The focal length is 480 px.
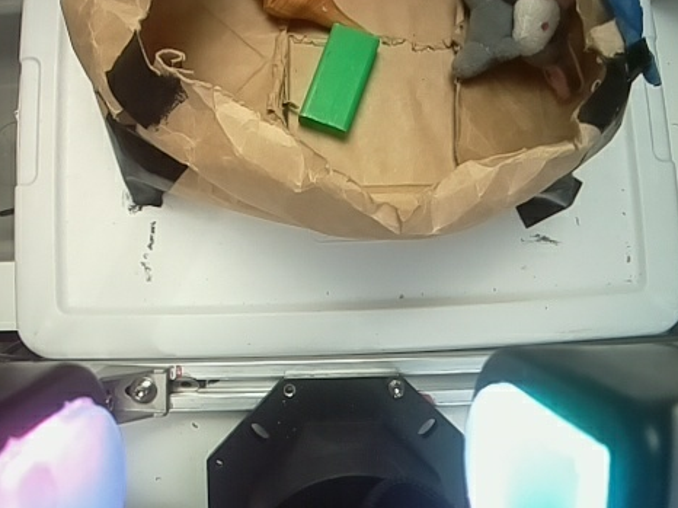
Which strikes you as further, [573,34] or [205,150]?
[573,34]

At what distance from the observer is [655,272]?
295mm

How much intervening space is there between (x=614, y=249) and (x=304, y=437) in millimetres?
208

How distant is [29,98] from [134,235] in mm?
111

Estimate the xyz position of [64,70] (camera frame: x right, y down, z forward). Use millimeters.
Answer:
(-169, -114, 271)

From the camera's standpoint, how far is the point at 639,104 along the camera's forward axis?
29.9 centimetres

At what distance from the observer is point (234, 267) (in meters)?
0.277

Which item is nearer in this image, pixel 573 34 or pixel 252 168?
pixel 252 168

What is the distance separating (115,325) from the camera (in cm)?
27.0

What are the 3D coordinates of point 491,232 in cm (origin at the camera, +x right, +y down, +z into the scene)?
(8.8, -1.3, 28.9)

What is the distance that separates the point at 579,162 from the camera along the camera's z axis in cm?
18.2

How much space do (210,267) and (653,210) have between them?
10.47 inches

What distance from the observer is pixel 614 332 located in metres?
0.292

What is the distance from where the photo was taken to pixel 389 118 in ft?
0.921

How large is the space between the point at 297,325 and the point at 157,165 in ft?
0.390

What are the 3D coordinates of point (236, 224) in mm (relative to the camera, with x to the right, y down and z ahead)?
(-59, -17, 277)

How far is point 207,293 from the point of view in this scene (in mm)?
275

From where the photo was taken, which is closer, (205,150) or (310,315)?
(205,150)

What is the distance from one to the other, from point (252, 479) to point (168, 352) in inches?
3.30

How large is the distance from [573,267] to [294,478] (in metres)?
0.196

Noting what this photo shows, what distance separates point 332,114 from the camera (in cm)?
26.6
